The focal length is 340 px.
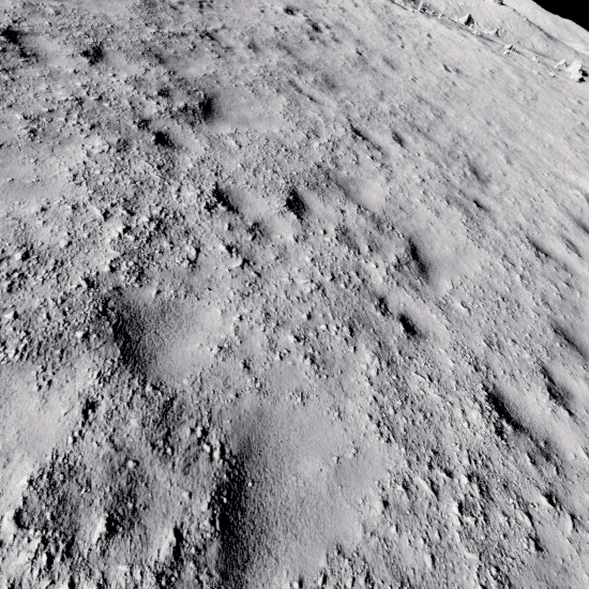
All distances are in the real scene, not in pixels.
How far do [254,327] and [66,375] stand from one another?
5.16 feet

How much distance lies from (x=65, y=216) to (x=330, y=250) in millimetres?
2966

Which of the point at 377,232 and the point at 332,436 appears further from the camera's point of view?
the point at 377,232

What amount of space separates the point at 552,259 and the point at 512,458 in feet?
14.8

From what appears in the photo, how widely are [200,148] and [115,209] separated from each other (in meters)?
1.83

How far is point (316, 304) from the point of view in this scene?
3849mm

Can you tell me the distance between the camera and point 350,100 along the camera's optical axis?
325 inches

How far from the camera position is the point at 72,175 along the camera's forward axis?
3795 millimetres

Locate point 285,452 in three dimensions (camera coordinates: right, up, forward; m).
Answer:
(-0.07, -1.28, 2.71)

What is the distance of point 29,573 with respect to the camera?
6.01 ft

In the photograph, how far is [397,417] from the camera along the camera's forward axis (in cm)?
329

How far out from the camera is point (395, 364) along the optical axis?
3702mm

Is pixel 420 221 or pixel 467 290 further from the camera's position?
pixel 420 221

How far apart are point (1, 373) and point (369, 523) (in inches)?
115

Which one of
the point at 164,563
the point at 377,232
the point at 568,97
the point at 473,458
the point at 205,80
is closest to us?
the point at 164,563

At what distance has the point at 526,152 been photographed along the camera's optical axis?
961 cm

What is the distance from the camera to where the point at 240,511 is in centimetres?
235

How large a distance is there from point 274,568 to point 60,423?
1750mm

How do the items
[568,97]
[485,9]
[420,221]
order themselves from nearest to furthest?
[420,221], [568,97], [485,9]

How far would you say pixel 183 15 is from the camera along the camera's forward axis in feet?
26.8

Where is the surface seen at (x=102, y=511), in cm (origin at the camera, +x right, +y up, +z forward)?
(-121, -137, 210)

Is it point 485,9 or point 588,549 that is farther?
point 485,9

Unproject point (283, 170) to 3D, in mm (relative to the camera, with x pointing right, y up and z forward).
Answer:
(-173, 1897, 5368)
